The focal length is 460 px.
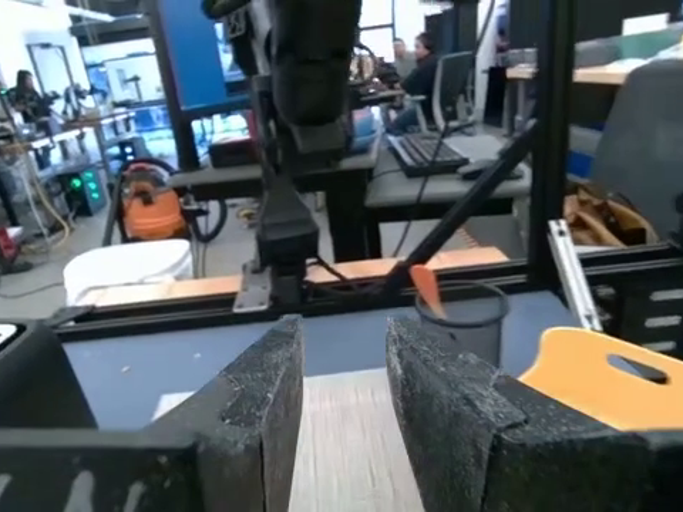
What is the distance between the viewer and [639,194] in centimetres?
114.1

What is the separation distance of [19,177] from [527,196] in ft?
12.766

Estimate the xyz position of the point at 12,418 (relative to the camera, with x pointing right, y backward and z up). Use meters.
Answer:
(-0.222, -0.292, -0.110)

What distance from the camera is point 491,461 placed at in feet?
0.202

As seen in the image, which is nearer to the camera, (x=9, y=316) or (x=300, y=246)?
(x=300, y=246)

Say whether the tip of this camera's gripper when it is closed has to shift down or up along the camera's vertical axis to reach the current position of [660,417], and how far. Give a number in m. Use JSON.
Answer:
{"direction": "down", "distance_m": 0.115}

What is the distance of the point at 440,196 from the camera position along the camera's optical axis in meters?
0.960

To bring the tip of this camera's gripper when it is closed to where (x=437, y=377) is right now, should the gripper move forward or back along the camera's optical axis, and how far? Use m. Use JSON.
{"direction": "back", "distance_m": 0.032}

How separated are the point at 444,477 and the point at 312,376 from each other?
0.479m

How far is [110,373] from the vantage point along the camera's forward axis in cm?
57.3

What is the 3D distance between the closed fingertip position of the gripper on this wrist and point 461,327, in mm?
344

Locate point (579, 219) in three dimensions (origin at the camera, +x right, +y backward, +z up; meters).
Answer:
(0.602, -1.209, 0.092)

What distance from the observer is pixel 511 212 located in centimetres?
96.4

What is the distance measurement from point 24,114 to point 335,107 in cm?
412.4

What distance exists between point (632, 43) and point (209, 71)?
104.91 inches

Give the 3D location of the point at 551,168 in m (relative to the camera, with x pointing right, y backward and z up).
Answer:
(0.275, -0.625, 0.115)

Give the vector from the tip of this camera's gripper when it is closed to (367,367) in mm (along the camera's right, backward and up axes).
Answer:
(28, -438, -112)

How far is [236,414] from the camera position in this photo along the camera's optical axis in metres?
0.061

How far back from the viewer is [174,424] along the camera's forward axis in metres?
0.059

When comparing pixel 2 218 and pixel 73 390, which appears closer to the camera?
pixel 73 390

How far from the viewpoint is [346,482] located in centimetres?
39.2

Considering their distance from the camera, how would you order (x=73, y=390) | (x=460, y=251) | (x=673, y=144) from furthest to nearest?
(x=673, y=144) > (x=460, y=251) > (x=73, y=390)

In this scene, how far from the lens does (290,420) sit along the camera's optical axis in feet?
0.282

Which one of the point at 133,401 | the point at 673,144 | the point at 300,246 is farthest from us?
the point at 673,144

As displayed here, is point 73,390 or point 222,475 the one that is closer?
point 222,475

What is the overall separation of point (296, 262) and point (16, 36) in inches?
183.36

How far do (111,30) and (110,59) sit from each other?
0.266 meters
